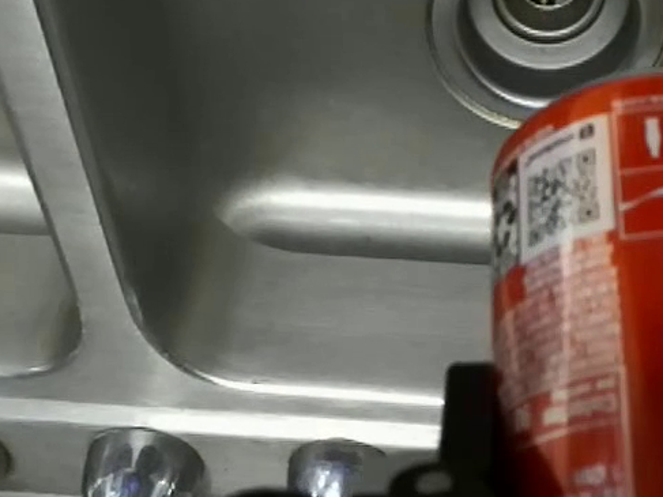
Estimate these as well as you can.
The point at (390, 351) vs the point at (617, 95): is the first one farther from the camera? Answer in JSON.
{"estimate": true}
Please determine how far apart the point at (372, 463) and the point at (149, 315) are. (Unit: centimeters) Answer in JSON.
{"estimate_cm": 12.3}
Let me know the depth of the point at (311, 188). (Unit: centimeters) Answer in JSON.
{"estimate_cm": 53.5}
Tell me the distance between the point at (311, 188) and the point at (390, 351). (Unit: centimeters) Answer in JSON.
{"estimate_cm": 10.6}
Tell me the distance between the camera and the point at (372, 463). (Unit: centimeters) Answer in JSON.
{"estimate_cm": 46.8}
I want to know how far the point at (455, 151) is from the camera. (Unit: centimeters) Answer in JSON.
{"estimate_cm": 51.2}
Checking: how far is the point at (149, 315) from my camera right now? (Unit: centimeters) Answer in JSON.
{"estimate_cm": 46.9}
